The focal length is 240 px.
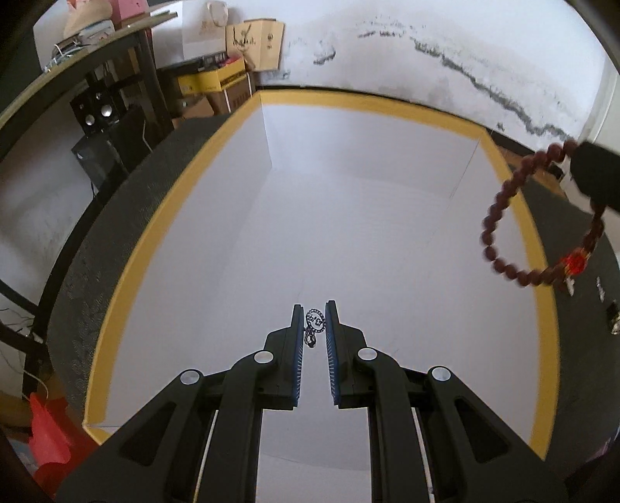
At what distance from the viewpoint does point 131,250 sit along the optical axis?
0.762 feet

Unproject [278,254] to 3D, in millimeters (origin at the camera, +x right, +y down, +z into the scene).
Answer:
(-30, 4, 224)

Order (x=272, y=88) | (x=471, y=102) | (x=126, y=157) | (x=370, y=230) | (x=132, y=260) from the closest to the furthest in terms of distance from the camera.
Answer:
(x=132, y=260), (x=370, y=230), (x=126, y=157), (x=471, y=102), (x=272, y=88)

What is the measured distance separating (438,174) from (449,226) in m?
0.061

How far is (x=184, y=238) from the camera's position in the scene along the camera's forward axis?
146 mm

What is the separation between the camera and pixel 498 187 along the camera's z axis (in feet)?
0.519

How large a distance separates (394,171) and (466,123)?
10.5 centimetres

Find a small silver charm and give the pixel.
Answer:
[313, 323]

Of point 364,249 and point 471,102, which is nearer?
point 364,249

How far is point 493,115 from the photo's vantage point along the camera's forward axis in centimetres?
100.6

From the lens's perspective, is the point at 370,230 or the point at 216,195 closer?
the point at 216,195

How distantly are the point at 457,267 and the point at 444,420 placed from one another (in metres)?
0.207

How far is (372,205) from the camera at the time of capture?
25.3 cm

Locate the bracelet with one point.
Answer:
(504, 217)

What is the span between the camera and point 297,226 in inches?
9.46

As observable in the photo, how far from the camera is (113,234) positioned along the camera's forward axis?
246 mm

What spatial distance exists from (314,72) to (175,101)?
84.1 centimetres

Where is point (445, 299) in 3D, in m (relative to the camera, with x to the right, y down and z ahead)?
(0.128, 0.046, 0.196)

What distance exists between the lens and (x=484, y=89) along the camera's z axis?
901 millimetres
